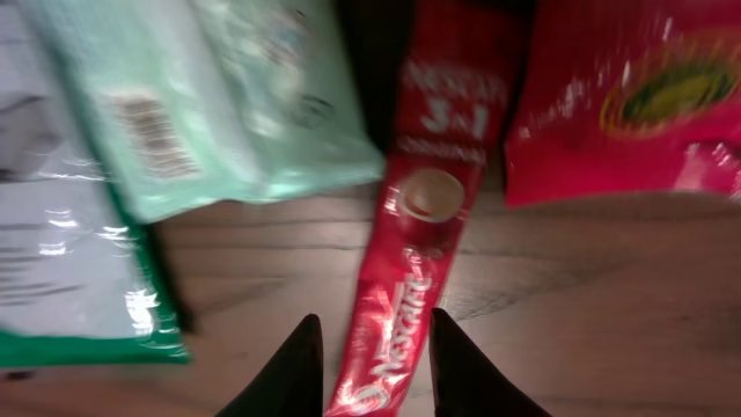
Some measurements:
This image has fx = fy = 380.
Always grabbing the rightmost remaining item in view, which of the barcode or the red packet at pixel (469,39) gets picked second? The barcode.
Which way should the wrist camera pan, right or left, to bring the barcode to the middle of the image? Left.
